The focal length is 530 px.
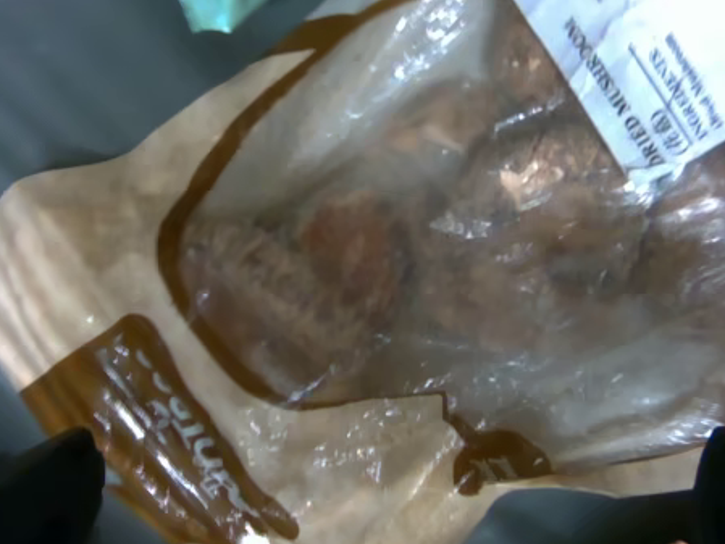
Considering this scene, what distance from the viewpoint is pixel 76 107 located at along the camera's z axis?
137 mm

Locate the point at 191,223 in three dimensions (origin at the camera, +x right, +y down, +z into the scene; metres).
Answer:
(-0.042, -0.012, 0.130)

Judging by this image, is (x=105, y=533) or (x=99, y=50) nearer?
(x=99, y=50)

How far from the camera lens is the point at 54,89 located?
0.137m

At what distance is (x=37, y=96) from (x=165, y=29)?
41 mm

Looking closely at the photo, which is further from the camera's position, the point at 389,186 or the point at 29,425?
the point at 29,425

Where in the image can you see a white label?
[672, 65]

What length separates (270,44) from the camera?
12.5 centimetres

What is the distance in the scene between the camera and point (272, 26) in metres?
0.124

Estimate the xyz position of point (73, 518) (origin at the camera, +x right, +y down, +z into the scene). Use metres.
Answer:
(-0.047, 0.040, 0.085)

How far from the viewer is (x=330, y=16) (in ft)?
0.380

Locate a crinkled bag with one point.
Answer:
(494,259)

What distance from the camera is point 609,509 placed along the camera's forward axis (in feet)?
0.455

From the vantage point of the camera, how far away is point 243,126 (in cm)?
12.3

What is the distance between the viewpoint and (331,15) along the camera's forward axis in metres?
0.116

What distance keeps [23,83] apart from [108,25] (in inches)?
1.17

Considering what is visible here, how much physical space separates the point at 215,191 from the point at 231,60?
0.032 meters

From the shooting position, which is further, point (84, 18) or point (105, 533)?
point (105, 533)

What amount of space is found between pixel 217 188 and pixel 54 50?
0.057 metres
